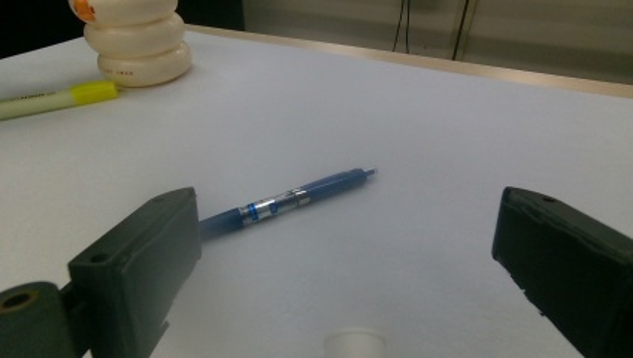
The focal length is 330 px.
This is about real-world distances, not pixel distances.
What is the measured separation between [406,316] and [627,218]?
154mm

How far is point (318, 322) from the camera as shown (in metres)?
0.148

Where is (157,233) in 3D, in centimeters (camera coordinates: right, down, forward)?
(-3.3, 1.2, 6.8)

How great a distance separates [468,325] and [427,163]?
0.123 metres

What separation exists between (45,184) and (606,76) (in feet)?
5.376

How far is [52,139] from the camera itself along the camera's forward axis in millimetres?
281

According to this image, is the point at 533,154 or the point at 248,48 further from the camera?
the point at 248,48

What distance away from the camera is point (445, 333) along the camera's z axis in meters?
0.143

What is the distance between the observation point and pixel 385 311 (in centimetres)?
15.2

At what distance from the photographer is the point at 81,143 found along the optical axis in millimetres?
274

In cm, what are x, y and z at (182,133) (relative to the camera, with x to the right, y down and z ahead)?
(-11.6, -3.9, 28.1)

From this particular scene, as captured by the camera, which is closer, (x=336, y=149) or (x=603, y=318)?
(x=603, y=318)

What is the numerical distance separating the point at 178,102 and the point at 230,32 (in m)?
0.337

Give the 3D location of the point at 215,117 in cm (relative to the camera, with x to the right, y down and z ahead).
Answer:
(-9.4, -5.7, 30.3)

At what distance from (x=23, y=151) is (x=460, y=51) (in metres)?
1.469

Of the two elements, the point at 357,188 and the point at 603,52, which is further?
the point at 603,52

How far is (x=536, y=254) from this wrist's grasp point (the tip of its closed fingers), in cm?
5.8

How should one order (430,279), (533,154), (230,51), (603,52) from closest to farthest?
(430,279)
(533,154)
(230,51)
(603,52)

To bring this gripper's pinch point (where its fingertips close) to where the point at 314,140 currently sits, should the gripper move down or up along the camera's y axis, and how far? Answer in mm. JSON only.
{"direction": "up", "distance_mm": 37}

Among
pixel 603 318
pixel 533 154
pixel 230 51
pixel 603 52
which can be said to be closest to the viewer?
pixel 603 318

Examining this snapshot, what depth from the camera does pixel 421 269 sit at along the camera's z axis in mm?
169

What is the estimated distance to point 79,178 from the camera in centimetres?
23.7

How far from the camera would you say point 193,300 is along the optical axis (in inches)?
6.22

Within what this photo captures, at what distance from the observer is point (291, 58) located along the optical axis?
0.417 metres

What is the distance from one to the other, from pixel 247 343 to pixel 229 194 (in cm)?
10.2

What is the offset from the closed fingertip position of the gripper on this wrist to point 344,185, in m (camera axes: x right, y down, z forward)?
(0.010, -0.002, 0.101)

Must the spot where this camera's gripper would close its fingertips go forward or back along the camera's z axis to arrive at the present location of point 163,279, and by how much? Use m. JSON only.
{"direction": "back", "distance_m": 0.043}
